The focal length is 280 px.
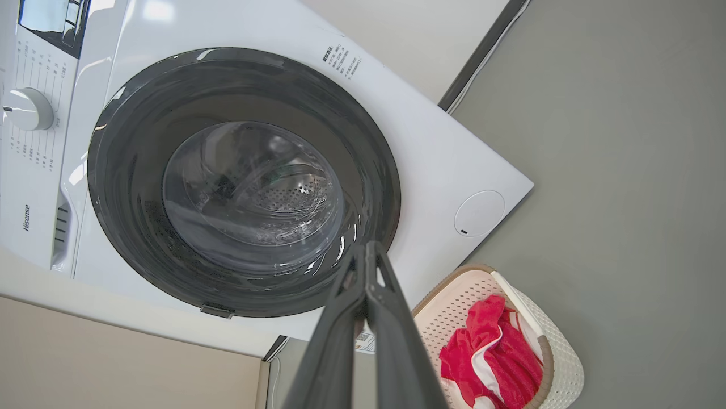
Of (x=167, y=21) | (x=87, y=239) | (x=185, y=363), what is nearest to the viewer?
(x=167, y=21)

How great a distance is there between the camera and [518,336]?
42.7cm

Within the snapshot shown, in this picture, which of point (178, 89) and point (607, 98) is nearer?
point (178, 89)

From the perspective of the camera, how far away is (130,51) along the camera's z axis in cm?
34.7

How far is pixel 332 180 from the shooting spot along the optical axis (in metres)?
0.497

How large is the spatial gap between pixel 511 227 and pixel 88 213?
784 millimetres

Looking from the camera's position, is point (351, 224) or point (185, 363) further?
point (185, 363)

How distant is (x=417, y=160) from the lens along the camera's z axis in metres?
0.484

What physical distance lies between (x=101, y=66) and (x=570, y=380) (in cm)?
73.0

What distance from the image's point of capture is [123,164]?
0.397m

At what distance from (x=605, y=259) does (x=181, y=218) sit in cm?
70.0

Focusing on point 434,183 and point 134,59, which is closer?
point 134,59

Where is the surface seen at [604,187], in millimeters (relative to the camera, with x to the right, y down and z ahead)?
(413, -31, 460)

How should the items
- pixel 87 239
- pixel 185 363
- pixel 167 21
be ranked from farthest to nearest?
pixel 185 363
pixel 87 239
pixel 167 21

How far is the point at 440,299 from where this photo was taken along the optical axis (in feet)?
1.705

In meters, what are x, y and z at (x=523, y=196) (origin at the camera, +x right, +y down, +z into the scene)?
(0.331, -0.020, 0.565)

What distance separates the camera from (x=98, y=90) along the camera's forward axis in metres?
0.364

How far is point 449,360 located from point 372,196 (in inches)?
14.20

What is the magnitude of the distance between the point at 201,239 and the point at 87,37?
33.9 cm

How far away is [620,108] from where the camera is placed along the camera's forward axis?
1.602 feet

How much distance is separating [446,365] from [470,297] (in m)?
0.155

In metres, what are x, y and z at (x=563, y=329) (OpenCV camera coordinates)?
(0.317, 0.194, 0.427)

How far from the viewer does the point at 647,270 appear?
1.205 ft
